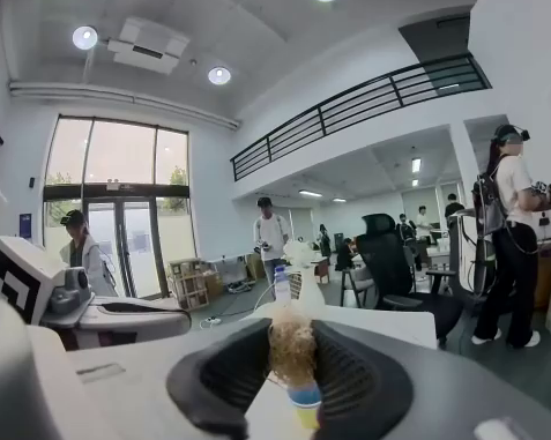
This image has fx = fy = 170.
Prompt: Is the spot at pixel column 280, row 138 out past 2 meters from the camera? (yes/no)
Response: yes

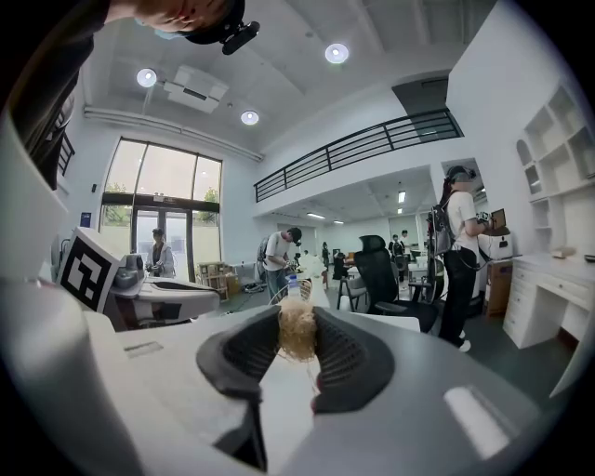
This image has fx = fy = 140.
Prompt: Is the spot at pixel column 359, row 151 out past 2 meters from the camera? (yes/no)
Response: yes

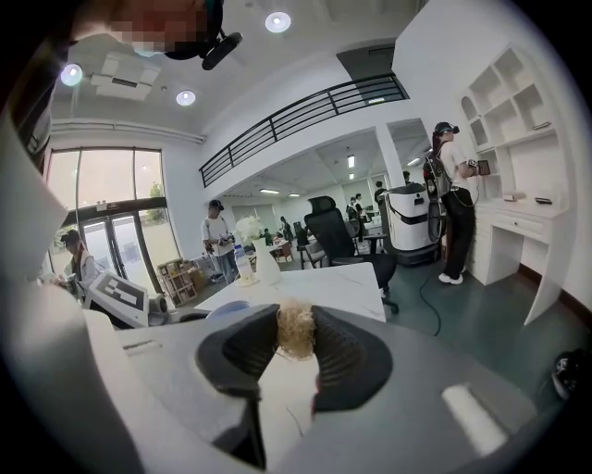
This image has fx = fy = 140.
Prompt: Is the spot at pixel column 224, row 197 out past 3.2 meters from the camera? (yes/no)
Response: yes

